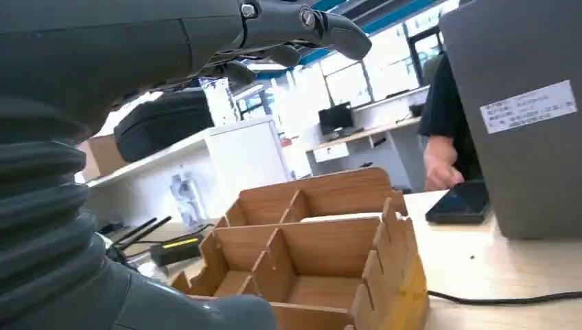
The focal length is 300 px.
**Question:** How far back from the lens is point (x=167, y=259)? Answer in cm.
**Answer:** 59

